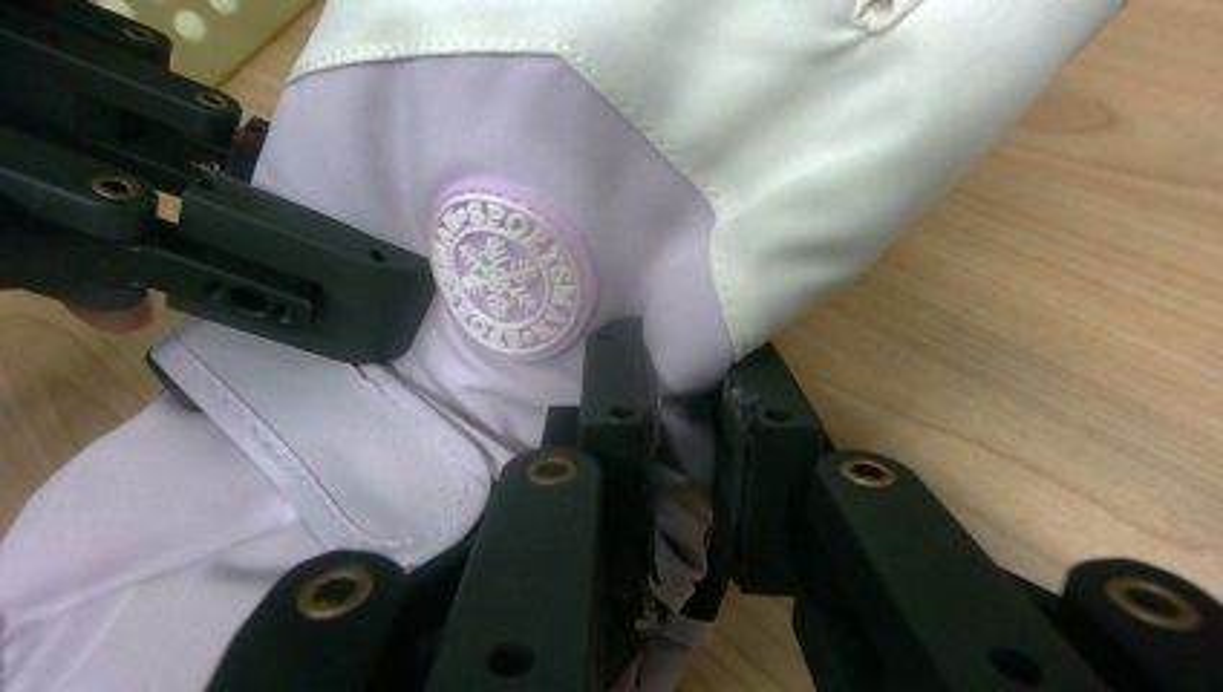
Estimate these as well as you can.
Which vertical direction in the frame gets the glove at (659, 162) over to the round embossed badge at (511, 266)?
Down

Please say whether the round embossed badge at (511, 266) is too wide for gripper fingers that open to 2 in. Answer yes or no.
No

